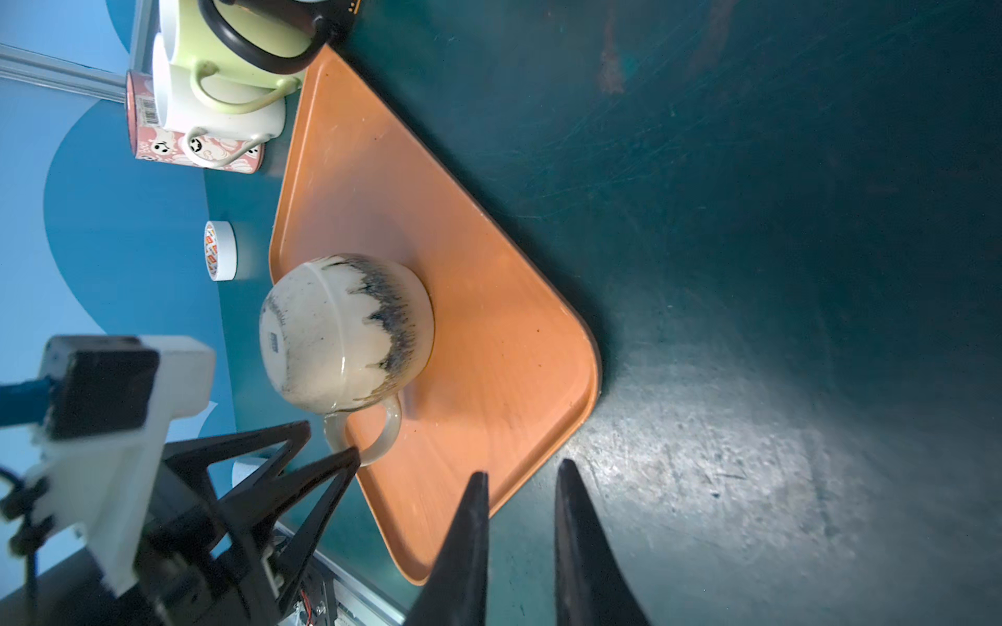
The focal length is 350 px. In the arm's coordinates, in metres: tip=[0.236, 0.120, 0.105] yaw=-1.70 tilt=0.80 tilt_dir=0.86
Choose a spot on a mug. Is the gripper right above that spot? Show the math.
Mug: pixel (348, 330)
Going straight down, the gripper lands at: (629, 389)
Error right in the image ≈ -0.139 m
Error up in the image ≈ 0.018 m
Image right, in the arm's axes = (cos(yaw), sin(yaw)) = (cos(-1.70), sin(-1.70)) = (-0.129, -0.992)
Image up, in the arm's axes = (-sin(yaw), cos(yaw)) = (0.992, -0.129)
Move = error right × image right + error up × image up = -0.139 × (-0.129, -0.992) + 0.018 × (0.992, -0.129) = (0.036, 0.136) m
New position = tip + move = (0.236, 0.120) + (0.036, 0.136) = (0.272, 0.256) m
Length of the move = √(0.036² + 0.136²) = 0.141 m
Lined up (within 0.02 m)? 0.141 ≥ 0.02, so no
